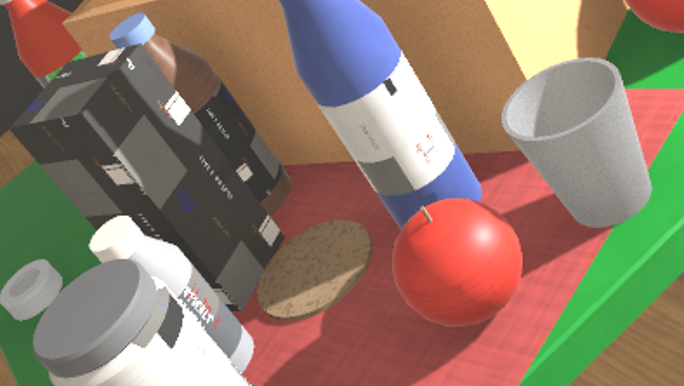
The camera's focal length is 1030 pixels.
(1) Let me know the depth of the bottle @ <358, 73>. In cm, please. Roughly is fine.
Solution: 59
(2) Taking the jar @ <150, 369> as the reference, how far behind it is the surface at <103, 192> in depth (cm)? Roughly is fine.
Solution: 14
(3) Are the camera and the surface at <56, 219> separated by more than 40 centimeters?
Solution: Yes
